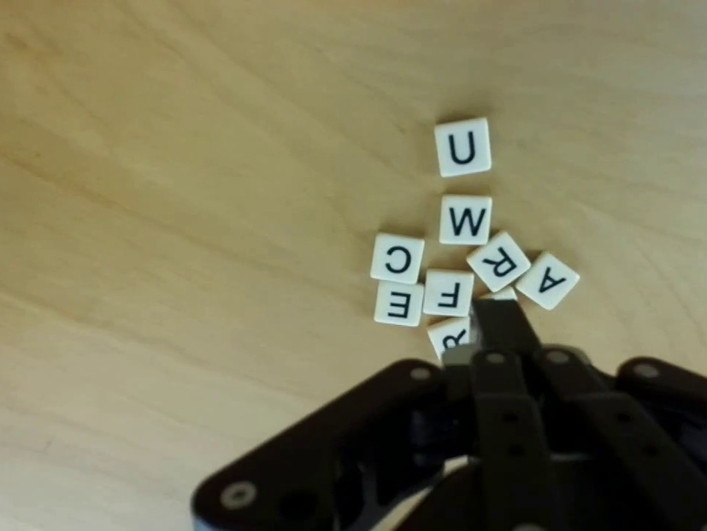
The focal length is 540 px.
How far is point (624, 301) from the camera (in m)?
0.22
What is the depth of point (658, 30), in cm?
18.2
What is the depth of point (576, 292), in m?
0.22
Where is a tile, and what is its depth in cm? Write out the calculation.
Pixel: (549, 281)
Endpoints: (532, 299), (563, 262)
Span in the image = √((563 - 532)² + (299 - 262)²) = 48 px
Actual span ≈ 1.9 cm
Distance = focal length × actual span / span in the image = 540 × 1.9 / 48 = 21.4 cm
